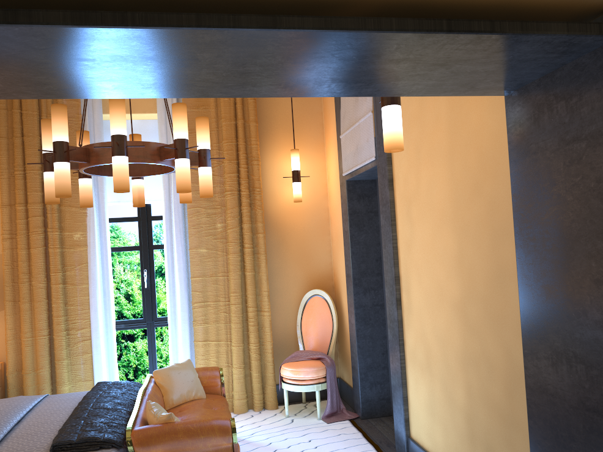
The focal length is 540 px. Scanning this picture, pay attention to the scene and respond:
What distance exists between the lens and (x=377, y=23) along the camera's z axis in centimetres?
137

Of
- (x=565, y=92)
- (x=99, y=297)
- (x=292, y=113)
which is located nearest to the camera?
(x=565, y=92)

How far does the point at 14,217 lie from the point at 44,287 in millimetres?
707

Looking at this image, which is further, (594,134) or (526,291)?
(526,291)

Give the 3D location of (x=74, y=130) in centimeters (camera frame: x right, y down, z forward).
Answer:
(-214, -90, 512)

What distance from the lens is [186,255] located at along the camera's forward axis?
17.5 feet

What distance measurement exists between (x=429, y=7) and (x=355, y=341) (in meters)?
3.80

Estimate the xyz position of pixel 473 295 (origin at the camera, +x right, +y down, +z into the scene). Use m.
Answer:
(0.90, 0.37, 2.84)

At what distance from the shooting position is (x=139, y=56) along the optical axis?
1.44m

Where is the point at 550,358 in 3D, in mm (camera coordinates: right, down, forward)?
(869, 462, 1884)

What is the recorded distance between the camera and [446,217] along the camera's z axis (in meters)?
3.09

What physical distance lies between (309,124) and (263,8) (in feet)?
14.3

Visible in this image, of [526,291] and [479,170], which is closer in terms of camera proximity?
[526,291]

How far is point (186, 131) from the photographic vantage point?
3246 millimetres

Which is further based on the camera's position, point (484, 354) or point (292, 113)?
point (292, 113)

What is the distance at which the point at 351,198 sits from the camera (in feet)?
16.2

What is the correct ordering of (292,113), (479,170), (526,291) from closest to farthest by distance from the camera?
1. (526,291)
2. (479,170)
3. (292,113)

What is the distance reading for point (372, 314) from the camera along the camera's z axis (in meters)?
4.91

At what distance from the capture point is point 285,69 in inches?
63.6

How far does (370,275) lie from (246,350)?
1.48m

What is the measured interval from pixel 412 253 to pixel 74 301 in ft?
10.6

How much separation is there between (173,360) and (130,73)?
4144 mm

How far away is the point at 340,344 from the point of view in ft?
18.3
